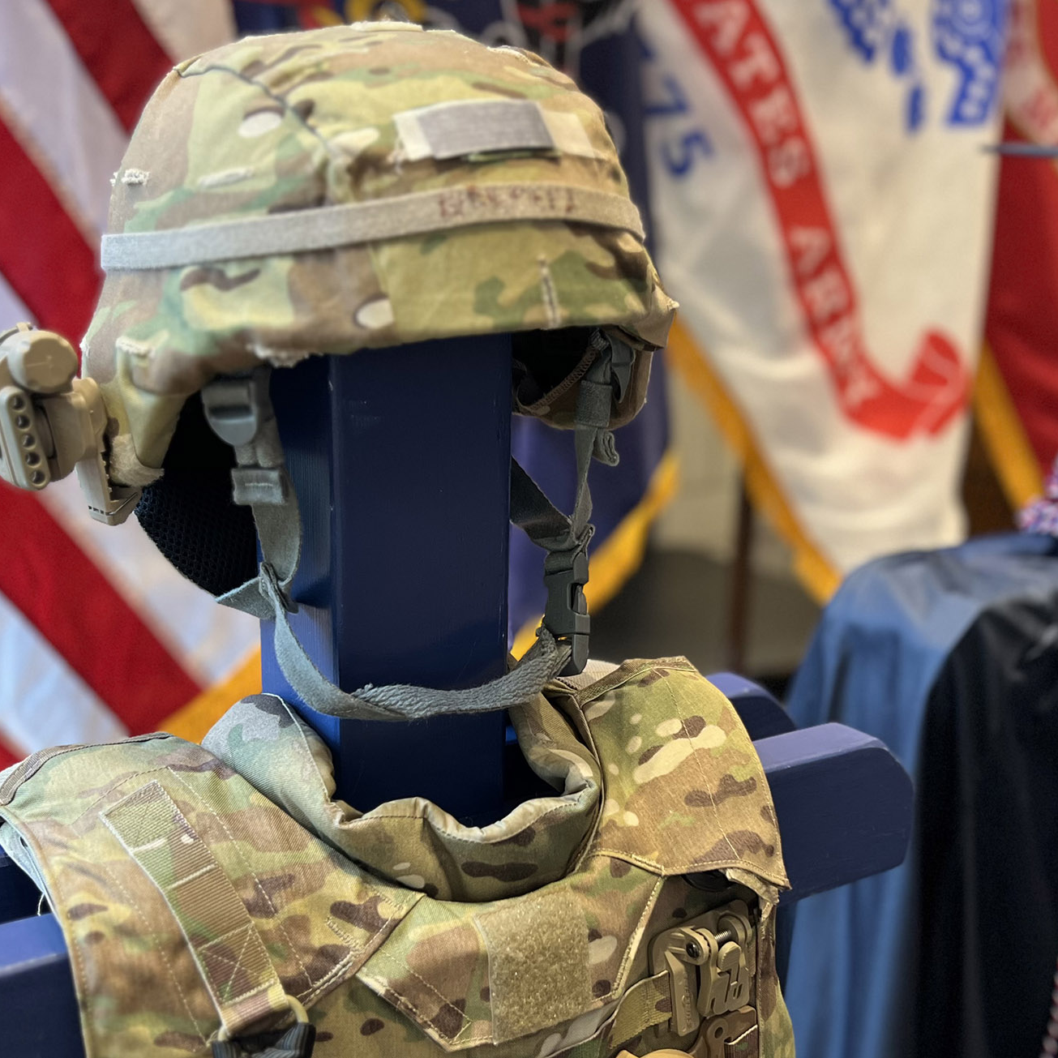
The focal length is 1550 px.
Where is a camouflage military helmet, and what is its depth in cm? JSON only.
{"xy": [340, 271], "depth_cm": 59.2}
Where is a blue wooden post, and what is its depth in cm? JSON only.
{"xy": [404, 554], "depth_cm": 68.1}
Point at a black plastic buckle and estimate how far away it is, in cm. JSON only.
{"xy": [567, 606], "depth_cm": 72.4}
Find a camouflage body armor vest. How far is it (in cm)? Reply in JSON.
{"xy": [419, 885], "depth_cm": 68.0}
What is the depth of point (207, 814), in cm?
65.7
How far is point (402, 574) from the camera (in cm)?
68.4
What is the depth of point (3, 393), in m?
0.60
